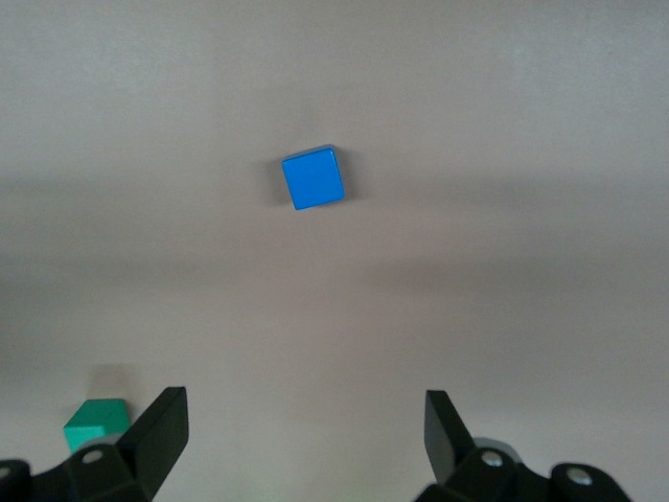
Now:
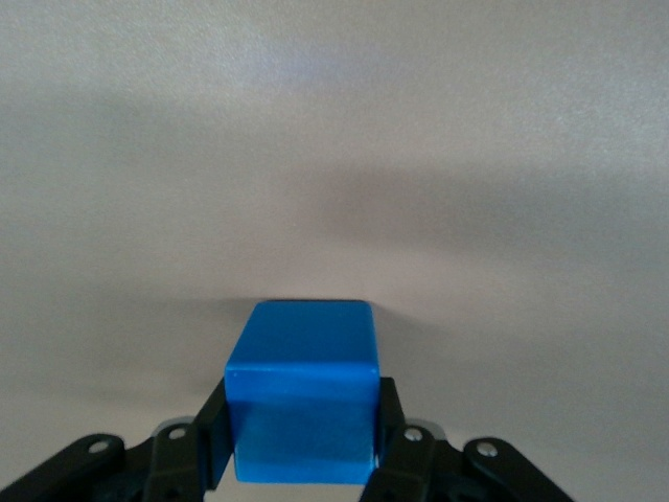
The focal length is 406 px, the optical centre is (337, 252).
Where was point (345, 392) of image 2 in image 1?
[327, 160]
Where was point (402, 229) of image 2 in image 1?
[342, 109]
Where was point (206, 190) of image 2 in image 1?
[260, 105]
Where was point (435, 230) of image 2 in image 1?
[355, 108]
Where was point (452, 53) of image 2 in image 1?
[348, 36]
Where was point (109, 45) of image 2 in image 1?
[217, 51]
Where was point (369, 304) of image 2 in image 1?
[332, 148]
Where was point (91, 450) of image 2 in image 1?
on the gripper
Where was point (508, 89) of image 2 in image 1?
[372, 46]
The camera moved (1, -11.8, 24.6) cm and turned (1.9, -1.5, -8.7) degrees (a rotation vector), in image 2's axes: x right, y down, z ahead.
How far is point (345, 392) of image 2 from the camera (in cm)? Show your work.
In image 1: (327, 160)
Lens distortion: small
Without the rotation = (327, 160) rotated by (-1.9, 1.5, 8.7) degrees = (351, 174)
Shift in y = 174 − 392 = -218 px
Pixels from centre = 174 − 252 = -78 px
Depth = (focal length × move down − pixels from centre × move ahead) ÷ shift = (406 × (-11.8) − (-78) × 24.6) ÷ (-218) = (-4790.8 − (-1918.8)) ÷ (-218) = -2872 ÷ (-218) = 13.2 cm
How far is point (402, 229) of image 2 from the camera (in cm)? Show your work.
In image 1: (342, 109)
Lens distortion: small
Without the rotation = (342, 109) rotated by (-1.9, 1.5, 8.7) degrees = (373, 127)
Shift in y = 127 − 229 = -102 px
Pixels from centre = 127 − 252 = -125 px
Depth = (focal length × move down − pixels from centre × move ahead) ÷ shift = (406 × (-11.8) − (-125) × 24.6) ÷ (-102) = (-4790.8 − (-3075)) ÷ (-102) = -1715.8 ÷ (-102) = 16.8 cm
